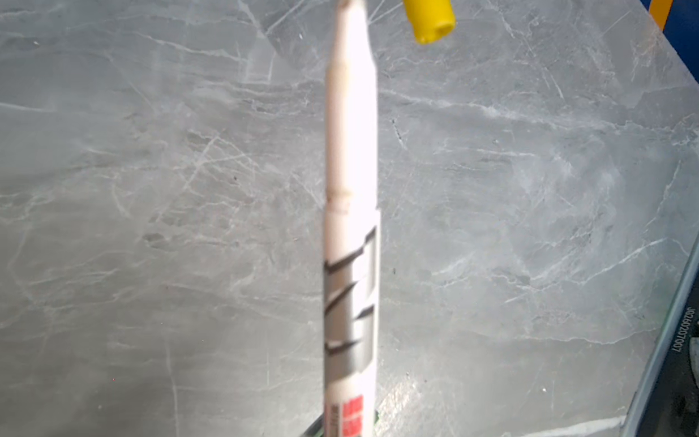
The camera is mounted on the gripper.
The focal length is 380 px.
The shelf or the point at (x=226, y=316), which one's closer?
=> Not in the image
How far into the scene is the point at (x=13, y=104), counting from the camera? [cm] Digits only.
=> 16.6
Are the camera and the point at (x=157, y=76) more than 10 cm apart?
=> Yes
At which pixel can you see a white pen, and how far away, in cm?
=> (x=348, y=206), 6.4 cm
